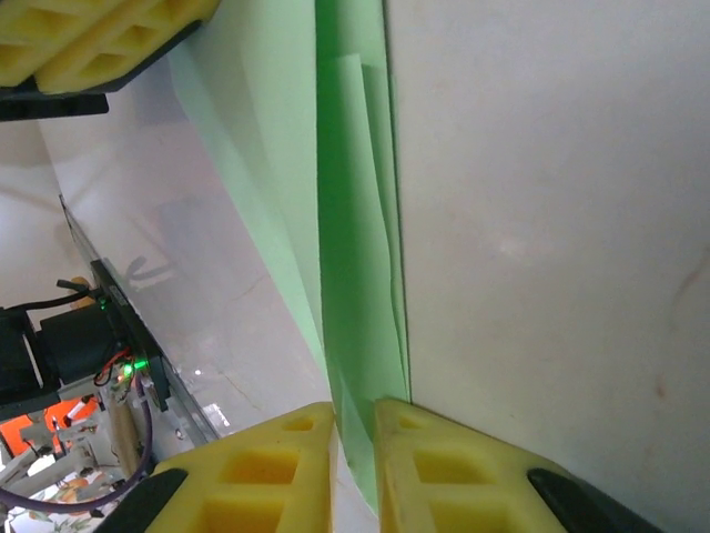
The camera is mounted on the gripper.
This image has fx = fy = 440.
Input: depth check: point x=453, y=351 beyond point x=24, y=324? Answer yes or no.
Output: No
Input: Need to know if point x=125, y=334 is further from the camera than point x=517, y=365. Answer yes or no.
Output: Yes
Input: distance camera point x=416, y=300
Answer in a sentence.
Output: The image puts point x=416, y=300 at a depth of 0.077 m.
